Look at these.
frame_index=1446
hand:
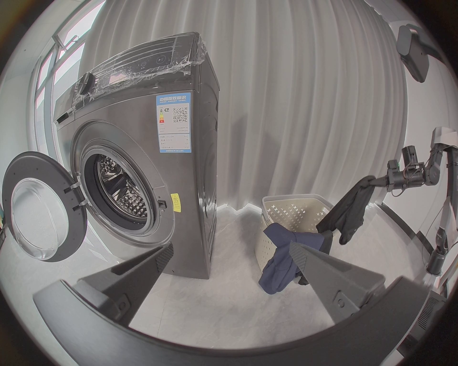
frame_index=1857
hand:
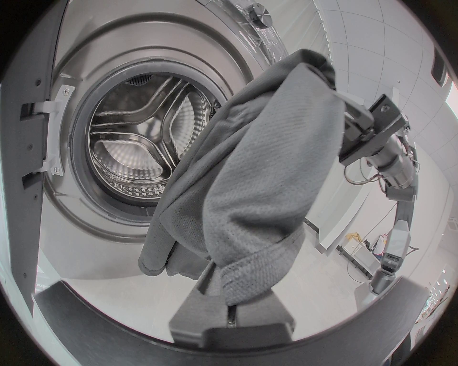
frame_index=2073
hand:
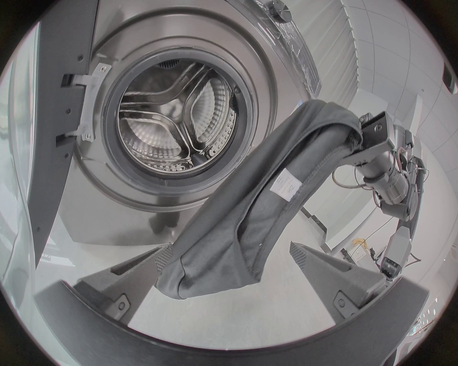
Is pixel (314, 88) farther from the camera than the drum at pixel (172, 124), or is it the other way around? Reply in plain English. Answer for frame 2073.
The more distant is the drum at pixel (172, 124).
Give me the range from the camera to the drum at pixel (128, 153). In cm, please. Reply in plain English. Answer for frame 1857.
That's 37.0 centimeters.
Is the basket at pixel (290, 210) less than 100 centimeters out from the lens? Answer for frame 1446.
Yep.
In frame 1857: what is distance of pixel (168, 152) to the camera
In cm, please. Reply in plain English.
Approximately 46.9 centimeters.
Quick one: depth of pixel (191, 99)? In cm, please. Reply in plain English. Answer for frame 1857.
It's roughly 42.2 centimeters from the lens.
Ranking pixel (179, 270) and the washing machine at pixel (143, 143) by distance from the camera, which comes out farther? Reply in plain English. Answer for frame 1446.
Pixel (179, 270) sits farther back.
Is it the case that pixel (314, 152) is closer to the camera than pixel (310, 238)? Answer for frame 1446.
Nope.
